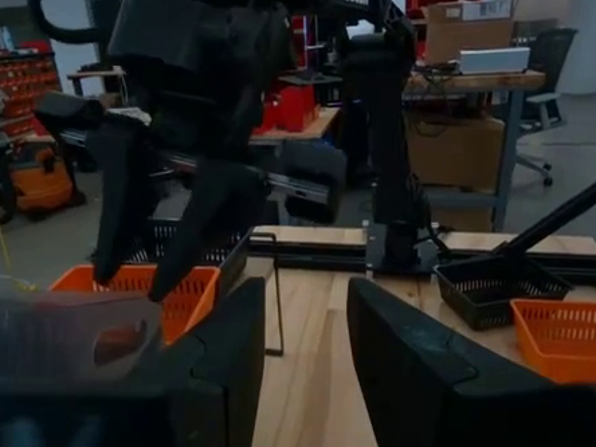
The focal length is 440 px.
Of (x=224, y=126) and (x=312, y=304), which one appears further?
(x=312, y=304)

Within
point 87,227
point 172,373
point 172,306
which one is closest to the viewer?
point 172,373

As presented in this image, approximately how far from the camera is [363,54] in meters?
0.523

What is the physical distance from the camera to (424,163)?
2527 millimetres

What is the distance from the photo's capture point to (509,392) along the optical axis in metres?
0.058

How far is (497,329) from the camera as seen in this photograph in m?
0.625

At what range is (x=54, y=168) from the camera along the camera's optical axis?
348.3 centimetres

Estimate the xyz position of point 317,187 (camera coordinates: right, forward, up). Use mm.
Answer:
(10, 228, 19)

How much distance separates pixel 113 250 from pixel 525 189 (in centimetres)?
380.0

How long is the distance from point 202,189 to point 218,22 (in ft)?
0.253

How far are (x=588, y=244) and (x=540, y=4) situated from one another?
5.282 meters

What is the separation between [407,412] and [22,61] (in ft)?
16.246

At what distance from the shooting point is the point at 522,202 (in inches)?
129.27

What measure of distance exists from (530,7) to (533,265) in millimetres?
5436

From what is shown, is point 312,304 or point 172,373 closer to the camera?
point 172,373

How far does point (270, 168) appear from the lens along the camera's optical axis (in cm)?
23.2

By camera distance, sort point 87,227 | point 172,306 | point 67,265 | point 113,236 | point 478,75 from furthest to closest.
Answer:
point 87,227 → point 67,265 → point 478,75 → point 172,306 → point 113,236

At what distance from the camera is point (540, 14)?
16.422ft

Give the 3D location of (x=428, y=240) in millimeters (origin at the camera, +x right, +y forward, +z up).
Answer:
(238, 810, -32)

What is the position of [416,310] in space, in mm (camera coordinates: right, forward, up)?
(23, 88, -17)

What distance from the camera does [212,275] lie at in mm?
396

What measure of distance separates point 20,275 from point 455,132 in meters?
2.703

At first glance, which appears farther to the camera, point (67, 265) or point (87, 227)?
point (87, 227)
